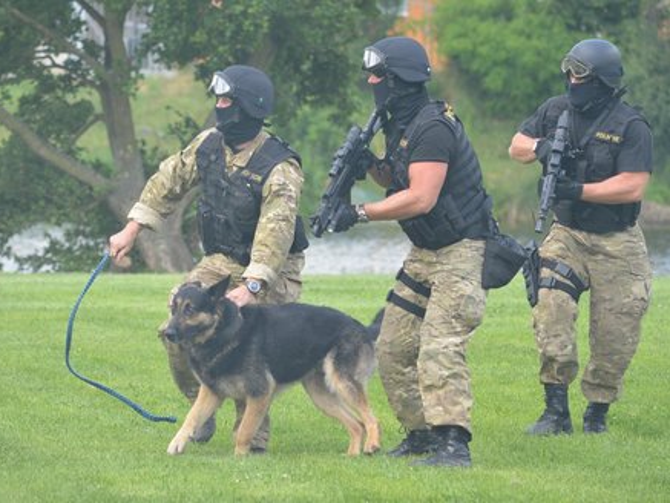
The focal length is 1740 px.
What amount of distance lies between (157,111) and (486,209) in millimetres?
55107

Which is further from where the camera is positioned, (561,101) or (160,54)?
(160,54)

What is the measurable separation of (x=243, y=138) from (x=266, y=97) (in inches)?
11.6

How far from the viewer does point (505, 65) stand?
230 feet

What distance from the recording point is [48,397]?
13134mm

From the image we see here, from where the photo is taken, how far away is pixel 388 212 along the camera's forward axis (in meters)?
9.69

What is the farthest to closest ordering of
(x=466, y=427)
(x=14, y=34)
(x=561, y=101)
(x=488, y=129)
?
(x=488, y=129), (x=14, y=34), (x=561, y=101), (x=466, y=427)

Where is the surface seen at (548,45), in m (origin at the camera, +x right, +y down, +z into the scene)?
(8.61, -8.33, 70.31)

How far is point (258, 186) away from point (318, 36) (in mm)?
23992

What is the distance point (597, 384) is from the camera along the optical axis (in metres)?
11.9

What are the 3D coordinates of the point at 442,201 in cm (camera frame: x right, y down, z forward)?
(62, -29, 1007)

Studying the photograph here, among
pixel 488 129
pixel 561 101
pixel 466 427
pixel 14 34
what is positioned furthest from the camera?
pixel 488 129

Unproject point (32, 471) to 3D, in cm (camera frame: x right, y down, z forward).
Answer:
(-173, 126, 997)

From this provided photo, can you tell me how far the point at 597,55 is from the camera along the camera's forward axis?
11.4 meters

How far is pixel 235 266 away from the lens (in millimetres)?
10879

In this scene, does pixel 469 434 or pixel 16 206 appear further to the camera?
pixel 16 206

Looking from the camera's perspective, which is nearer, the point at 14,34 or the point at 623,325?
the point at 623,325

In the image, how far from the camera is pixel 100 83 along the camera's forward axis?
120ft

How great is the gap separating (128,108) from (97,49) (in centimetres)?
164

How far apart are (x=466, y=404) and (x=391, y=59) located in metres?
2.05

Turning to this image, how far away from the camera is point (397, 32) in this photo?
75957 mm

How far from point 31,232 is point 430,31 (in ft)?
107

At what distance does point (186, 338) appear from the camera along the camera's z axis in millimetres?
10182
